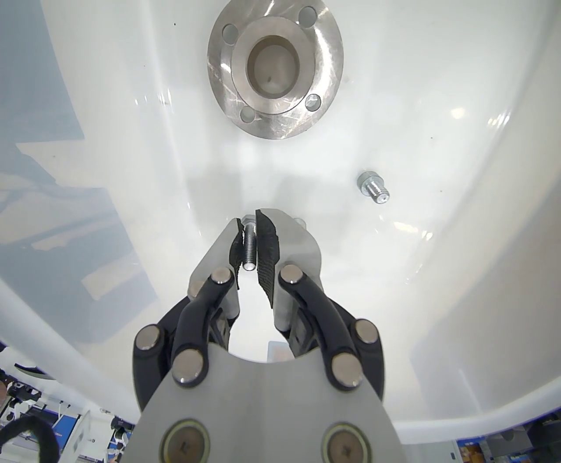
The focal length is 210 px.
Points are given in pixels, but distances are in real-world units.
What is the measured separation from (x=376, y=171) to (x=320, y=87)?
0.180 feet

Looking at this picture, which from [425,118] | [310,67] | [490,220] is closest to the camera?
[310,67]

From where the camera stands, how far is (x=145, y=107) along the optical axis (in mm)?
105

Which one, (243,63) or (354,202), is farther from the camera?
(354,202)

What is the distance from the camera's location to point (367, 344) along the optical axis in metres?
0.066

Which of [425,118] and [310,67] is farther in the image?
[425,118]

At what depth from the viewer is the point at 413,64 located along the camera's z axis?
0.083 m

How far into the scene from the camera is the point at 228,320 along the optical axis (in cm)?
8.8

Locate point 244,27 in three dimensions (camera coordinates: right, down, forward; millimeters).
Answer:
(-8, -74, 75)

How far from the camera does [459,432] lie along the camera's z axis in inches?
3.84

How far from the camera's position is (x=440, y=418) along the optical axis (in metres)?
0.105

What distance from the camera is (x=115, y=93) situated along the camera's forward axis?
0.102m

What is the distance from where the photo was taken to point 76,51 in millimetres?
91

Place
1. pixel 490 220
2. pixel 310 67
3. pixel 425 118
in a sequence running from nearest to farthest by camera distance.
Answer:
pixel 310 67 → pixel 425 118 → pixel 490 220

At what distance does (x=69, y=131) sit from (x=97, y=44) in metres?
0.053

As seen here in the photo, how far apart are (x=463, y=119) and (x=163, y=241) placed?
200 millimetres

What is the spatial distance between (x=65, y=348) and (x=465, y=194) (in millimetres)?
200

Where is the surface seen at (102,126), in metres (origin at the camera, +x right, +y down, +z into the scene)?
(-0.090, -0.054, 0.112)

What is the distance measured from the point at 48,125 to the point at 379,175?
0.627ft

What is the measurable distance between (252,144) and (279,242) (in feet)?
0.179

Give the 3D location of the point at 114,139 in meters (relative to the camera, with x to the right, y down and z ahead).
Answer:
(-0.086, -0.048, 0.116)

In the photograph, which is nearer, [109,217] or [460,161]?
[460,161]

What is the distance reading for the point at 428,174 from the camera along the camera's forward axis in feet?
0.368
